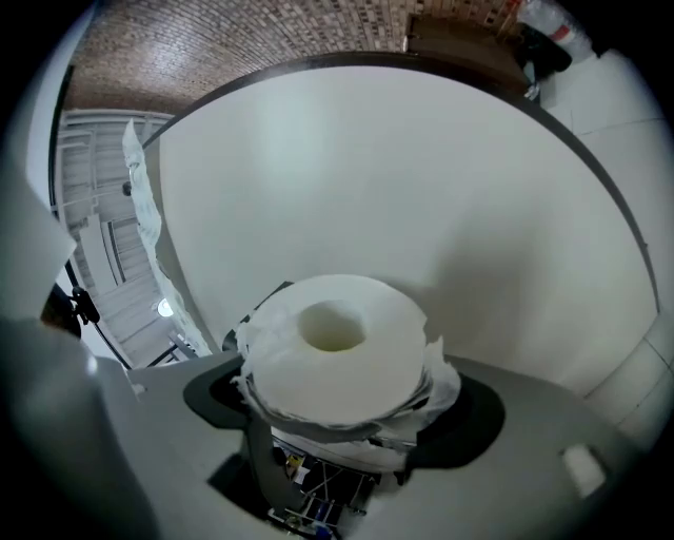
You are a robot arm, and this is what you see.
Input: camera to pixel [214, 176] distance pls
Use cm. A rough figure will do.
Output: 15 centimetres
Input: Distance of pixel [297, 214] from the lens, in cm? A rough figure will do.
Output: 14 centimetres
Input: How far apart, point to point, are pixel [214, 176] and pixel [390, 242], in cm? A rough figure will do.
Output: 21 centimetres
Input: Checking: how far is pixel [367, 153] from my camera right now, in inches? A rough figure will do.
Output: 4 inches
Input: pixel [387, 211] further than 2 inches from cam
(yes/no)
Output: Yes
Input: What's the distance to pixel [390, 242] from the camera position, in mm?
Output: 119 millimetres
